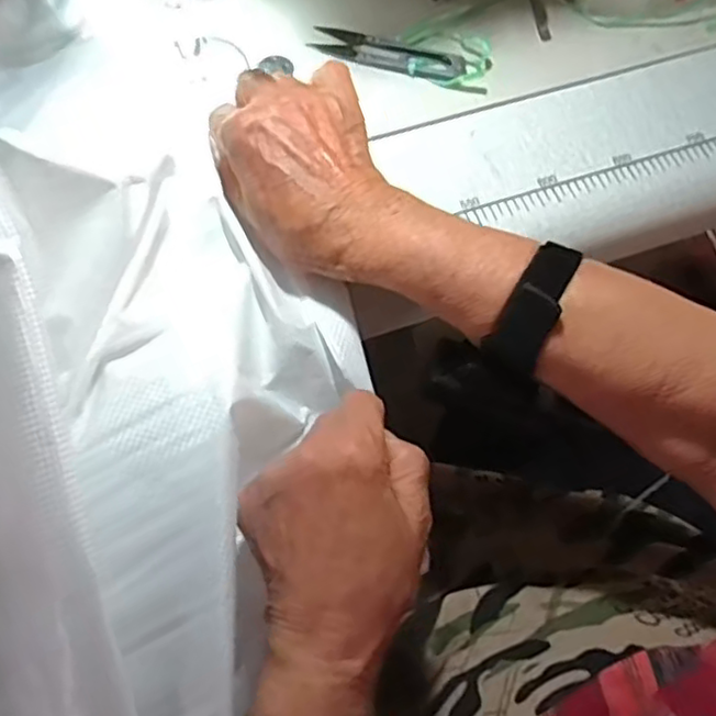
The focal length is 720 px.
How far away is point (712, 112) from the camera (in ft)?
1.448

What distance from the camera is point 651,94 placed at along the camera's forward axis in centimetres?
44.8

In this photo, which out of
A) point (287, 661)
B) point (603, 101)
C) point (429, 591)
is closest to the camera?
point (287, 661)

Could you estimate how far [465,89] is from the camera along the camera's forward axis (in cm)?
44.7

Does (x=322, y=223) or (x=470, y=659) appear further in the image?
(x=470, y=659)

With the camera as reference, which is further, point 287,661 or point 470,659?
point 470,659

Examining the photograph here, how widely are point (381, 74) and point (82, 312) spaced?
242 millimetres

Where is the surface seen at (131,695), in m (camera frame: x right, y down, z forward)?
(-0.093, 0.139, 0.294)

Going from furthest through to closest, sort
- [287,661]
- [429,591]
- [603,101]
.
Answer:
[429,591] → [603,101] → [287,661]

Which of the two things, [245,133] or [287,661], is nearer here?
[287,661]

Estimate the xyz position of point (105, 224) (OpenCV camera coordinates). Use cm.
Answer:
(-11.2, -5.9, 32.1)

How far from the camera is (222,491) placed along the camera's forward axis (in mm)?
319

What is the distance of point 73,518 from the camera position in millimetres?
286

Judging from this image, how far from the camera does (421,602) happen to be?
1.673ft

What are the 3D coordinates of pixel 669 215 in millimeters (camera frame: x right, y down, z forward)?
(185, -85, 426)

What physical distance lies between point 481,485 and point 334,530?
249 millimetres

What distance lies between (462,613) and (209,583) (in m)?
0.210

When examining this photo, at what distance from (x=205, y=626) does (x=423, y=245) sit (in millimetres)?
195

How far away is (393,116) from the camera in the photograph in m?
0.439

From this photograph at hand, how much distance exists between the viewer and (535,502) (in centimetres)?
50.8

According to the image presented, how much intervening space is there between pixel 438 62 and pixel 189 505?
1.019ft

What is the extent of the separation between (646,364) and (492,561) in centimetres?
24.4

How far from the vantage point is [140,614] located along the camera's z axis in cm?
29.6
